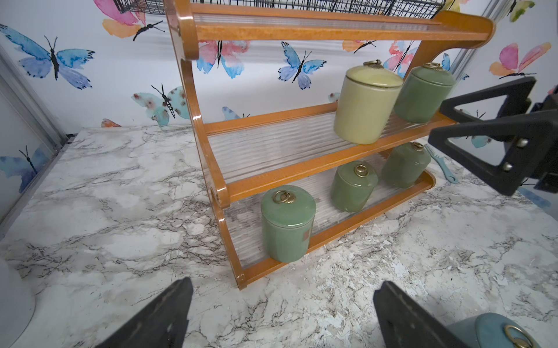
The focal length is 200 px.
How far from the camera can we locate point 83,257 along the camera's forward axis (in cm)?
30.3

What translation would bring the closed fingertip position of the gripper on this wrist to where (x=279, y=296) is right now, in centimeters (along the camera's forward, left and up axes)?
(20.0, 0.4, -11.8)

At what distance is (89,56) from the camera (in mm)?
418

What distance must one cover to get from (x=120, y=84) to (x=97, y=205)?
277 millimetres

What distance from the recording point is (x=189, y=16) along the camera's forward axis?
0.454 ft

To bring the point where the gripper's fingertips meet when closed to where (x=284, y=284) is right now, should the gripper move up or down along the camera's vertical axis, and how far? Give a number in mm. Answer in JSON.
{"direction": "down", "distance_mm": 108}

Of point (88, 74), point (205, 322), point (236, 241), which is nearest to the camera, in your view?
point (205, 322)

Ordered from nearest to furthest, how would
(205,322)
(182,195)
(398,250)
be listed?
(205,322)
(398,250)
(182,195)

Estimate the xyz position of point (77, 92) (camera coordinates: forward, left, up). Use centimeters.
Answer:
(45.0, 47.2, 18.3)

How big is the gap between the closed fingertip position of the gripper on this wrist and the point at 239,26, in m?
0.176

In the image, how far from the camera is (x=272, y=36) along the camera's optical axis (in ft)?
0.560

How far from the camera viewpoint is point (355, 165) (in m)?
0.354

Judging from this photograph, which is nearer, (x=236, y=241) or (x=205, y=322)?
(x=205, y=322)

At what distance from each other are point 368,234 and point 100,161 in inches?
23.36

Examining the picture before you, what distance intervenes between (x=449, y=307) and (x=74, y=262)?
587mm

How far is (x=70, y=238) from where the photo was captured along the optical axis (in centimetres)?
32.0

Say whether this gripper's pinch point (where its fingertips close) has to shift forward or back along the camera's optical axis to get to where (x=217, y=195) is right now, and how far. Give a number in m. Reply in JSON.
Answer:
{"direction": "forward", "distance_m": 0.108}

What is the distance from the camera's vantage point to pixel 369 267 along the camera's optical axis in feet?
1.117

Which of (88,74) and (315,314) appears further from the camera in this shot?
(88,74)

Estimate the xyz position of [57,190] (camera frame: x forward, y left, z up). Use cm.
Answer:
(37.7, 43.3, -2.3)

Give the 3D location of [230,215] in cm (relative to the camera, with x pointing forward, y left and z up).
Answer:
(37.4, 9.7, -7.0)

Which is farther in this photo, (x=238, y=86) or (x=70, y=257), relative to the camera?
(x=238, y=86)

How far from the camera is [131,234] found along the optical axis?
334 mm

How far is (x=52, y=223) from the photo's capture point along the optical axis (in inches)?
13.09

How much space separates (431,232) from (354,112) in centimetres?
30.9

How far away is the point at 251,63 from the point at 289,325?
53.2cm

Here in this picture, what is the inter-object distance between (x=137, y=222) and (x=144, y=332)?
14.13 inches
